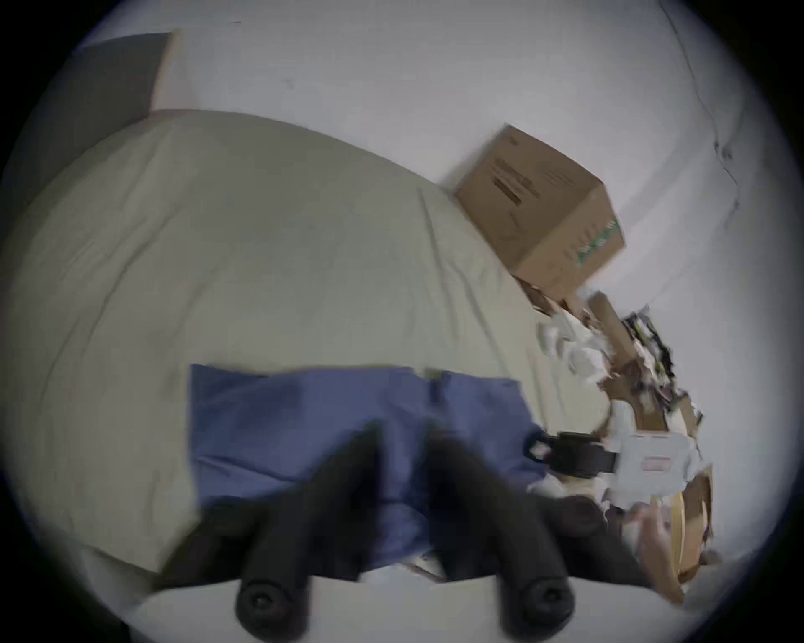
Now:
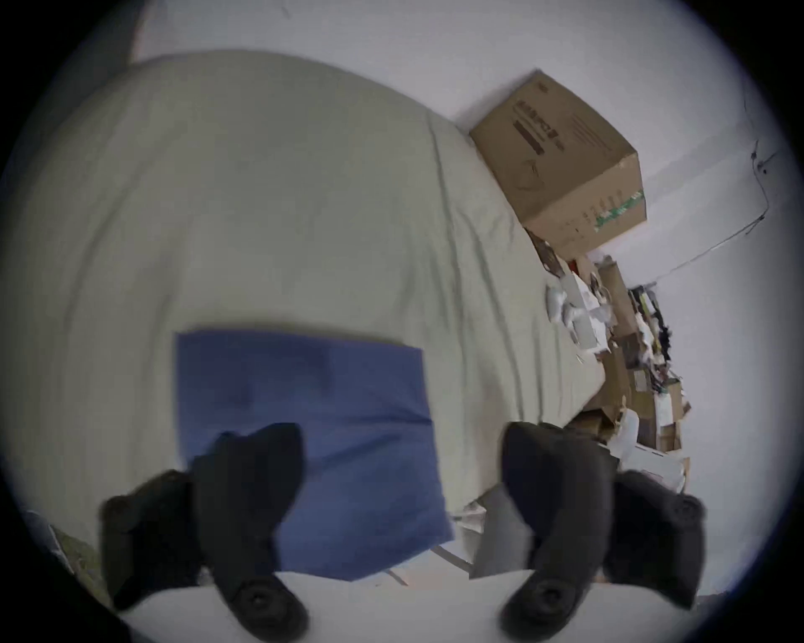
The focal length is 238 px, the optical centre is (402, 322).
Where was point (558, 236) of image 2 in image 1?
[544, 278]
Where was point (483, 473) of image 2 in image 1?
hidden
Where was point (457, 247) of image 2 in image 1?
[450, 292]
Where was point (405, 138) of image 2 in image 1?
[398, 201]
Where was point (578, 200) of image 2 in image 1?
[558, 240]
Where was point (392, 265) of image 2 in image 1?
[394, 306]
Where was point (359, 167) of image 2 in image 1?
[361, 226]
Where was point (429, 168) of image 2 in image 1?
[421, 226]
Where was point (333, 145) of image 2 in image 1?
[339, 207]
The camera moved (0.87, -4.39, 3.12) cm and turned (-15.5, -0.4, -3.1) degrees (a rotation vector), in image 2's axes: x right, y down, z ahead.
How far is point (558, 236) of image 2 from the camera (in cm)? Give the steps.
Same point in image 1: (544, 278)
Lens distortion: too large to triangulate
Depth by eye ~ 76.9 cm
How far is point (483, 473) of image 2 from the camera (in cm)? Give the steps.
Same point in image 1: hidden, so can't triangulate
Depth by eye ~ 26.6 cm
